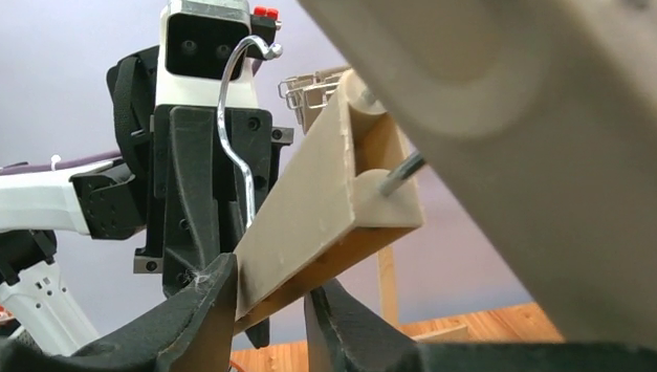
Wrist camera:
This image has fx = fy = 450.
Between point <63, 227> and point <161, 262>, the object deeper in the scene is point <63, 227>.
Of point <109, 15> and point <237, 300>, nearest the camera position is point <237, 300>.
Relative to the camera, point <267, 151> sits at a depth of 23.5 cm.
